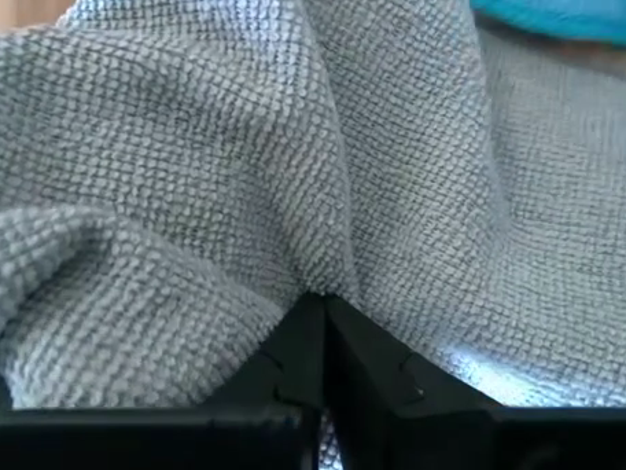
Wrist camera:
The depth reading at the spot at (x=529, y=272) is 128 mm.
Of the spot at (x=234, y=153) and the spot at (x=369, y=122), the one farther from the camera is the spot at (x=369, y=122).
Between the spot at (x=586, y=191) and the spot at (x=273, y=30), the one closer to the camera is the spot at (x=273, y=30).
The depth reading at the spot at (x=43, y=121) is 92 mm.
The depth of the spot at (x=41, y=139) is 92 mm.
